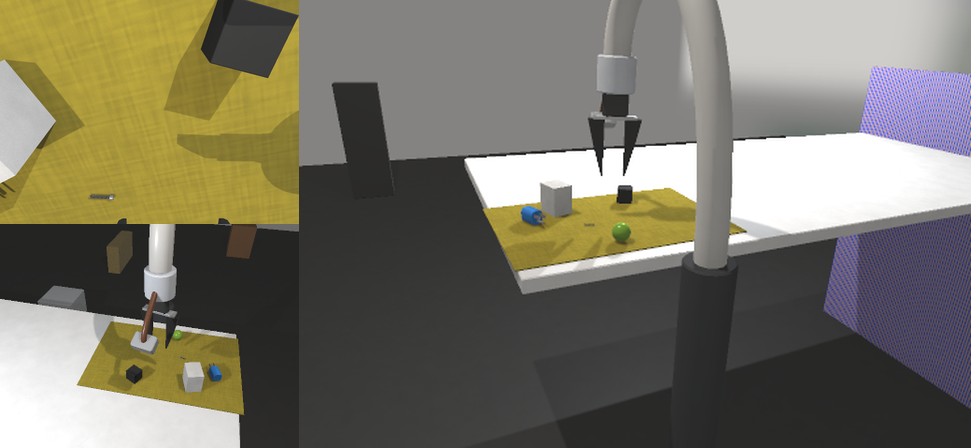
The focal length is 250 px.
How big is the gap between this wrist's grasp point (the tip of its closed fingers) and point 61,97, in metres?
0.12

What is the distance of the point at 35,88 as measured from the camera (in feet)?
0.58

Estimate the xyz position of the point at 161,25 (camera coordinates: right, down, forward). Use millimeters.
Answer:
(8, -54, 157)

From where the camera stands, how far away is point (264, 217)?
0.23m

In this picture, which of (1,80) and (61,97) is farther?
(61,97)

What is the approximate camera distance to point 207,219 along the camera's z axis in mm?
232

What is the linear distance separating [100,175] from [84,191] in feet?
0.08

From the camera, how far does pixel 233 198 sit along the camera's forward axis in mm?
219

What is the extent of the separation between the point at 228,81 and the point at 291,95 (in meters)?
0.05

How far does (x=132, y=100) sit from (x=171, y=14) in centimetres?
6.2

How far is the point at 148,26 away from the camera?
15.7 cm

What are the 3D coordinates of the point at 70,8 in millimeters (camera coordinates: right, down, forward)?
(-48, -63, 154)

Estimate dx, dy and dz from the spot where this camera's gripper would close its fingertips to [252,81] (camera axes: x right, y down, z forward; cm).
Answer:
(6.0, -7.3, 5.3)

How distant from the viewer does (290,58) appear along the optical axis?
164mm

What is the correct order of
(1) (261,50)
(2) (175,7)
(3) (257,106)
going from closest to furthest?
(1) (261,50), (2) (175,7), (3) (257,106)

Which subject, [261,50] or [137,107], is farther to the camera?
[137,107]

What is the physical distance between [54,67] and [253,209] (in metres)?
0.20

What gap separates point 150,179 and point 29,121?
4.15 inches

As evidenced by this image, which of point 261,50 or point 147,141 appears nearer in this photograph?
point 261,50

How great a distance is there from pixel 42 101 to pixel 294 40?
0.17m

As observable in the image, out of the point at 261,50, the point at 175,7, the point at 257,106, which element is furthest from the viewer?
the point at 257,106

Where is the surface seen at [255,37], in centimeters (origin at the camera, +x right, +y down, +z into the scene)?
(5.3, -3.7, 12.7)

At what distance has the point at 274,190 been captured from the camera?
0.703 feet

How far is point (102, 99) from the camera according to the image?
0.592 ft

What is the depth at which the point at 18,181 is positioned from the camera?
0.714 feet

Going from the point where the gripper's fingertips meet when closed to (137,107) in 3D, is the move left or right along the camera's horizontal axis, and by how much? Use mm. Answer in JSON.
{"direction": "left", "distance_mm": 19}
